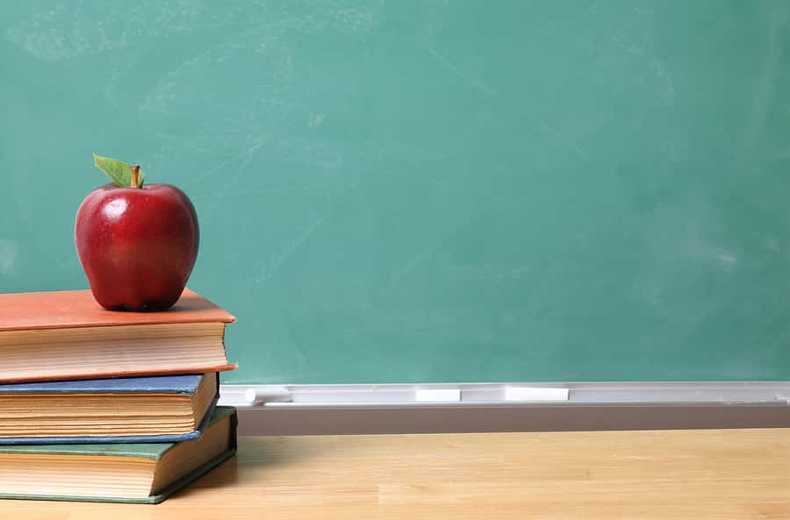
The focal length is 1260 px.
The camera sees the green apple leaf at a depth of 32.5 in.
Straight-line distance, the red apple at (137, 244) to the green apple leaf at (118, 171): 2.3 in.
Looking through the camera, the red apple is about 31.4 in away.
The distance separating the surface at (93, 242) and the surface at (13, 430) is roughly 5.0 in.
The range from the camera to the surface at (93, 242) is 31.6 in.
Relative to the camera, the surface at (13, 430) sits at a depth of 30.0 in.
